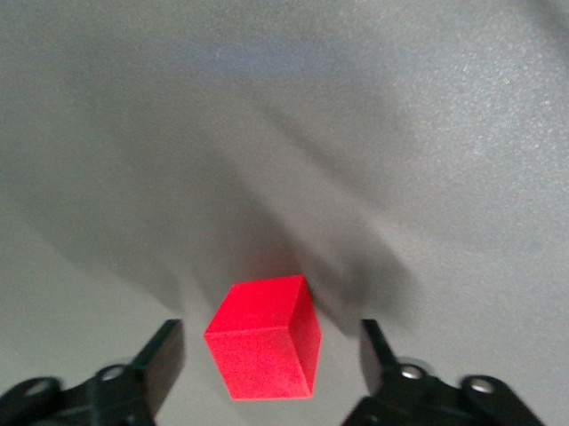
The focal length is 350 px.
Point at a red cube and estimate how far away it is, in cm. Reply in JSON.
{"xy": [264, 339], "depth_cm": 12.6}
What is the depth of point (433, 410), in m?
0.10
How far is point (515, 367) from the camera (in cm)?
15.2
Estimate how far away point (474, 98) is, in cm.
11.7
